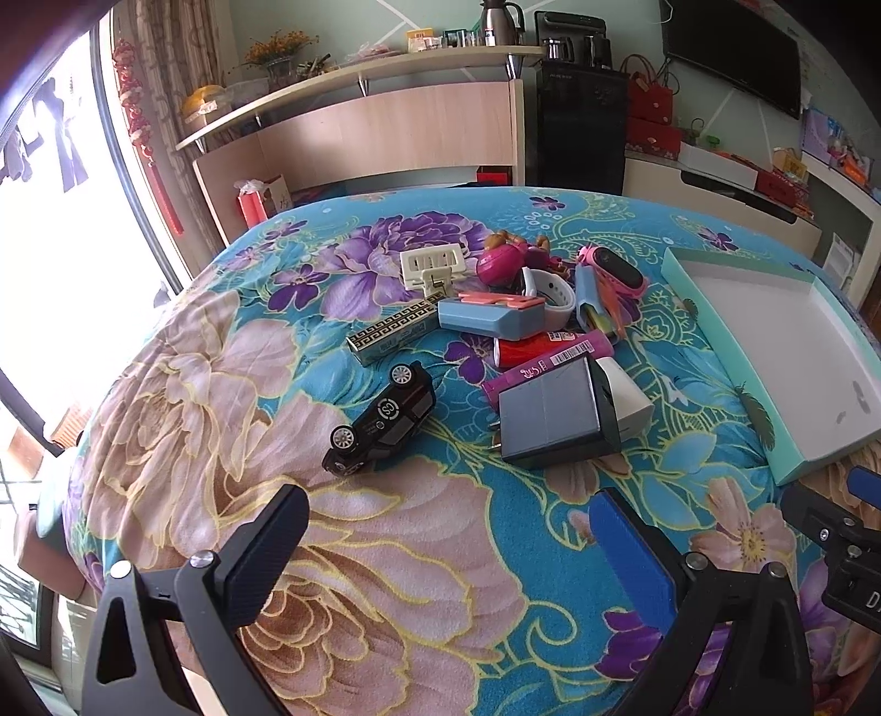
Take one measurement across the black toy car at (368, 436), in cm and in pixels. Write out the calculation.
True size ≈ 7.0 cm
Edge pixels: (334, 473), (428, 374)
Size in pixels = √((428 - 334)² + (473 - 374)²) = 137 px
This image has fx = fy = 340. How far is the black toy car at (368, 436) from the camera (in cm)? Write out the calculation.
Distance from the camera = focal length × true size / size in pixels = 340 × 7.0 / 137 = 17.4 cm
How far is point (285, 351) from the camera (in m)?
0.242
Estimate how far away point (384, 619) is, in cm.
12.4
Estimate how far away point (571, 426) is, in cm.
13.2
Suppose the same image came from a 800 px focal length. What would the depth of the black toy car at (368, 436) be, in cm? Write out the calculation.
Distance from the camera = focal length × true size / size in pixels = 800 × 7.0 / 137 = 40.9 cm
